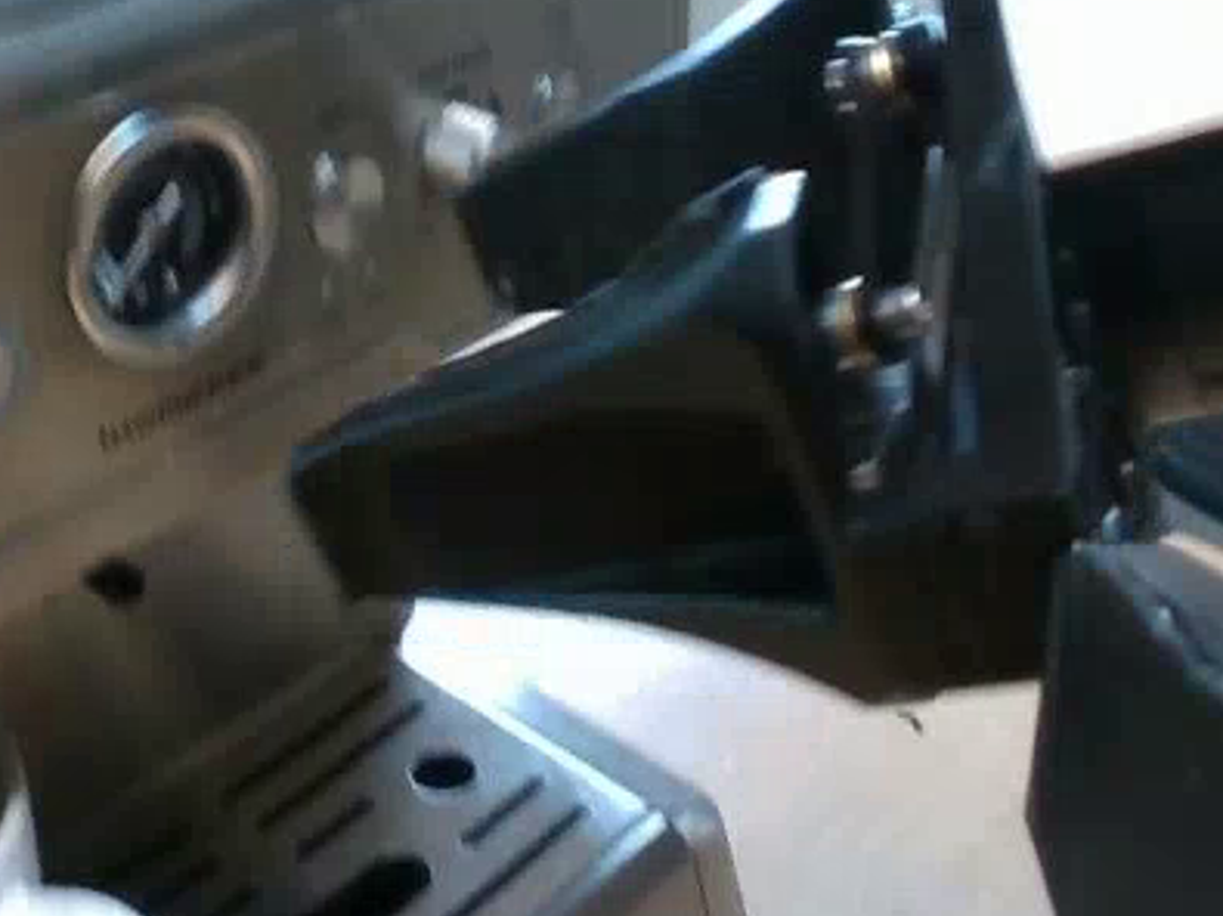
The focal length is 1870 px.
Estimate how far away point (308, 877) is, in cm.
49.7
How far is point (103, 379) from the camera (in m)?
0.323
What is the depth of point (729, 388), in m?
0.201
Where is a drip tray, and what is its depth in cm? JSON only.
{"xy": [385, 837], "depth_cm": 50.8}
